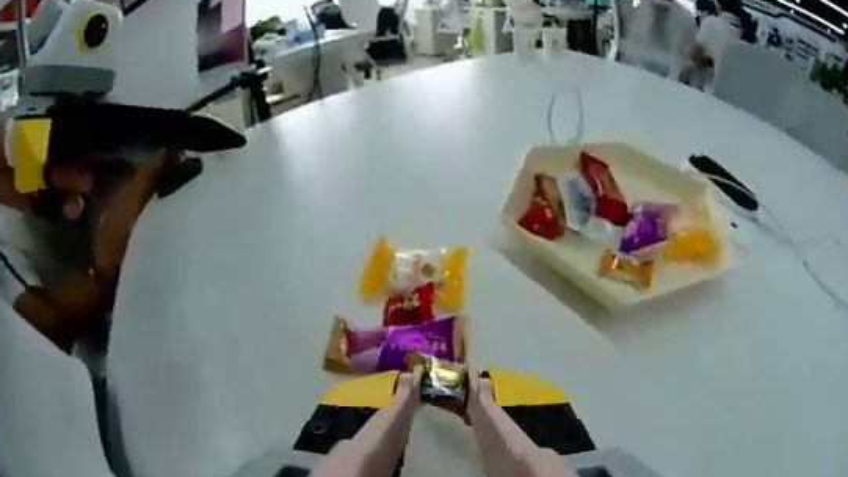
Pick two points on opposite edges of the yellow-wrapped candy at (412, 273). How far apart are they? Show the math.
Real size ≈ 7.4 cm
Opposite edges: (365, 268), (464, 280)
Apparent size = √((464 − 365)² + (280 − 268)²) = 100 px
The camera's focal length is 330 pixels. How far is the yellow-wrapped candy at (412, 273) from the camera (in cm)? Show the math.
Distance = focal length × real size ÷ apparent size = 330 × 7.4 ÷ 100 = 24.4 cm
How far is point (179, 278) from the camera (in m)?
0.256
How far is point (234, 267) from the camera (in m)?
0.266
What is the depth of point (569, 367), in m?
0.178
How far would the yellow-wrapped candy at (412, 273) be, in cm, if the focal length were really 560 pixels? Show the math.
Distance = focal length × real size ÷ apparent size = 560 × 7.4 ÷ 100 = 41.4 cm
